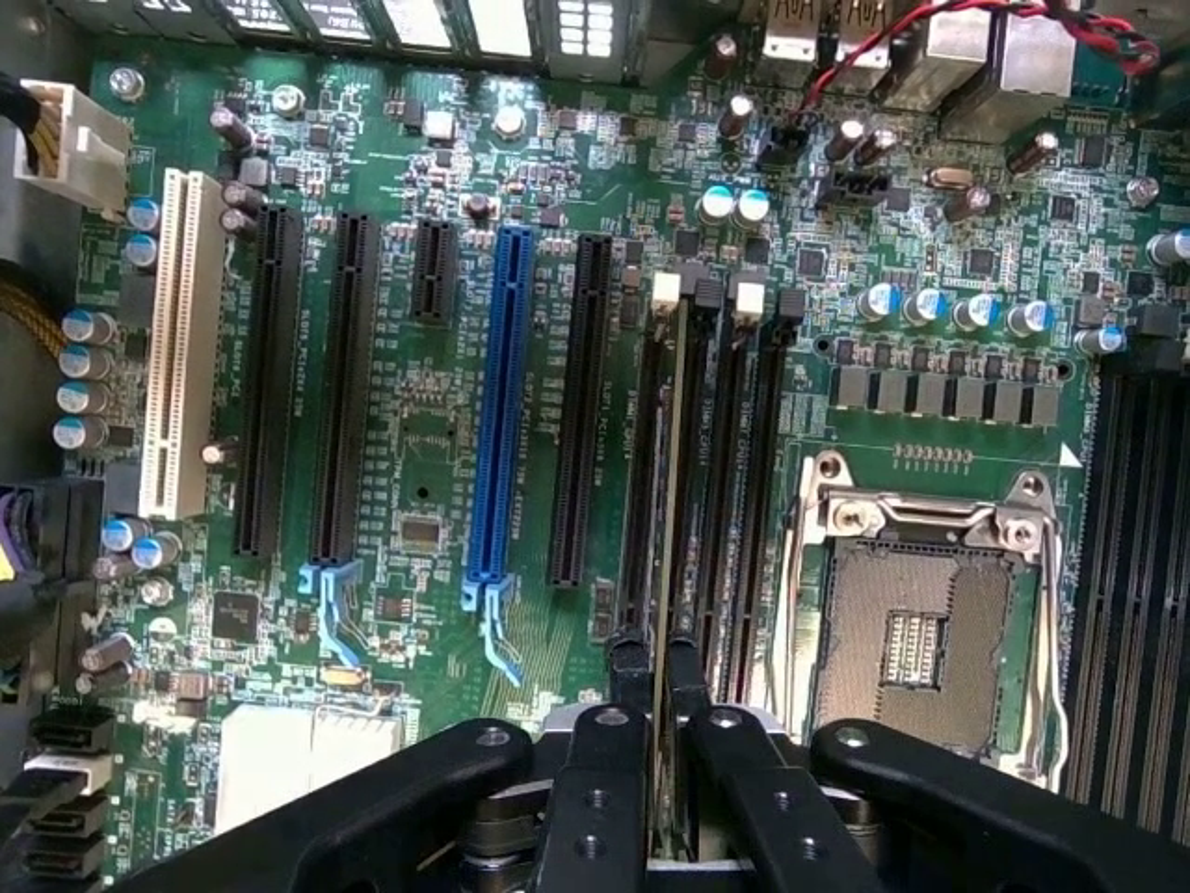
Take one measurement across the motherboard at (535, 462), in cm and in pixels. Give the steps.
Physical size ≈ 27.0 cm
Endpoints: (71, 457), (1084, 469)
Size in the image = sqrt((1084 - 71)^2 + (469 - 457)^2) = 1013 px
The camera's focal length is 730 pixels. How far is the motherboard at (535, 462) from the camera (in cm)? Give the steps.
Distance from the camera = focal length * physical size / size in the image = 730 * 27.0 / 1013 = 19.5 cm
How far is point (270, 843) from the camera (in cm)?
7.6
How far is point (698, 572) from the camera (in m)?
0.19
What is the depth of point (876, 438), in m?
0.20
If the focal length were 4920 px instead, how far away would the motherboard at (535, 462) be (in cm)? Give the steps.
Distance from the camera = focal length * physical size / size in the image = 4920 * 27.0 / 1013 = 131.1 cm
